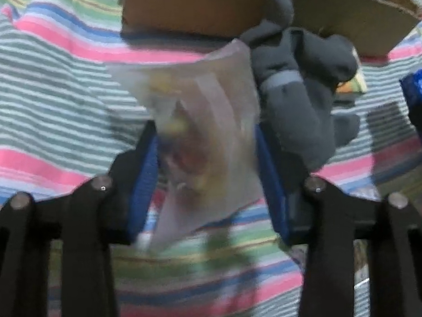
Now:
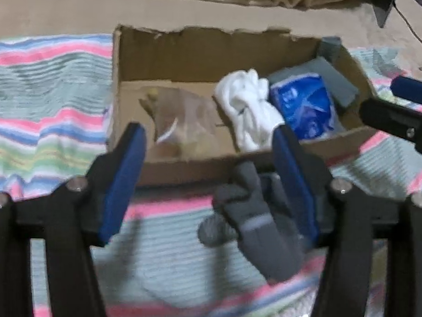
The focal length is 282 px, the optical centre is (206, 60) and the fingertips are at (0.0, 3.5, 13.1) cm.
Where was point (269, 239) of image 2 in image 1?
[300, 103]
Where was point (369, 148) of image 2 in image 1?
[397, 59]
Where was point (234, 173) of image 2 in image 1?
[266, 6]
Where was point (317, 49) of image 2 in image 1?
out of view
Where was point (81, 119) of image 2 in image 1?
out of view
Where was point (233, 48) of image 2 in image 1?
out of view
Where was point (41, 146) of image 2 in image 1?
out of view
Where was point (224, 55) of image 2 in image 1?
out of view
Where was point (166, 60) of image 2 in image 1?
out of view
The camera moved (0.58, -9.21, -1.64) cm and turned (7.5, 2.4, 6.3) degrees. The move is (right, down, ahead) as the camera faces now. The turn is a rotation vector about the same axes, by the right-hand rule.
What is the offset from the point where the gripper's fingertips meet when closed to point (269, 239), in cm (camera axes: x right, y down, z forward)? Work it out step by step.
Same point in image 1: (300, 103)
Lens distortion: too large to triangulate
Depth by eye ≈ 17.4 cm
Right of the camera ≈ 4.7 cm
Down from the camera ≈ 13.2 cm
From the fingertips = (right, down, depth) - fingertips = (4.7, 13.2, 17.4) - (0.0, 3.5, 13.1) = (4.7, 9.7, 4.3) cm
Between the fingers? no
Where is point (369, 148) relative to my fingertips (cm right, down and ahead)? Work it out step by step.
Same point in image 1: (397, 59)
Lens distortion: too large to triangulate
Depth by eye ≈ 27.8 cm
Right of the camera ≈ 19.1 cm
Down from the camera ≈ 10.3 cm
From the fingertips = (right, down, depth) - fingertips = (19.1, 10.3, 27.8) - (0.0, 3.5, 13.1) = (19.1, 6.8, 14.7) cm
Between the fingers? no
